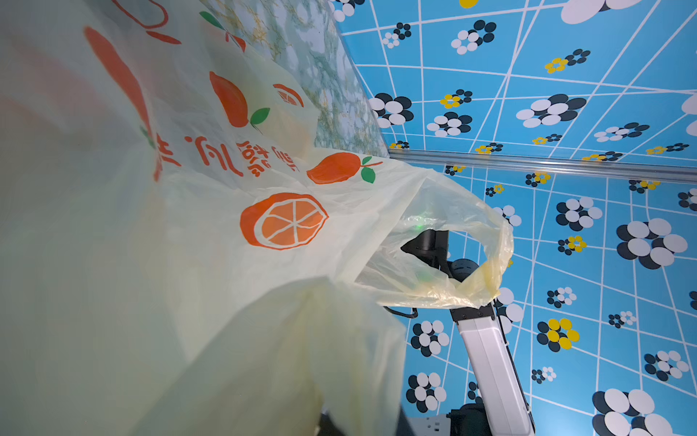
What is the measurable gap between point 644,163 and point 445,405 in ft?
2.882

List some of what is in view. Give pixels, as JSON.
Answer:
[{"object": "plastic bag", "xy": [189, 226]}]

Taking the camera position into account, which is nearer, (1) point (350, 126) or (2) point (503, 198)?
(1) point (350, 126)

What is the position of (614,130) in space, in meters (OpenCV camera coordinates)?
(0.646, -0.172, 0.630)

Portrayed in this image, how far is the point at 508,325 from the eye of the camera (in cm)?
72.9

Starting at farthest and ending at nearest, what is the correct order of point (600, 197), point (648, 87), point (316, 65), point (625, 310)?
point (600, 197)
point (625, 310)
point (648, 87)
point (316, 65)

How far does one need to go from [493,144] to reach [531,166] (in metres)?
0.153

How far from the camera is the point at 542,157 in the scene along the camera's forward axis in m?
0.799

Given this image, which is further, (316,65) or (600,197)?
(600,197)

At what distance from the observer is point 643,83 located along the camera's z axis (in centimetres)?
50.0

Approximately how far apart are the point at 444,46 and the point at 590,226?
0.668m

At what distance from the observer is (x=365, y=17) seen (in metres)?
0.508

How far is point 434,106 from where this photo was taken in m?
0.706

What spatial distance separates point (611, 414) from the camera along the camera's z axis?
60.8 cm

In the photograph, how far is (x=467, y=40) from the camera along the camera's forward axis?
504 mm

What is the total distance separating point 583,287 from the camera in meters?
0.698

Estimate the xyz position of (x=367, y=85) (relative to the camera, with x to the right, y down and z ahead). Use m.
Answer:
(0.011, -0.304, 0.680)

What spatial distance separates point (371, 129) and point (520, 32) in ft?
1.296
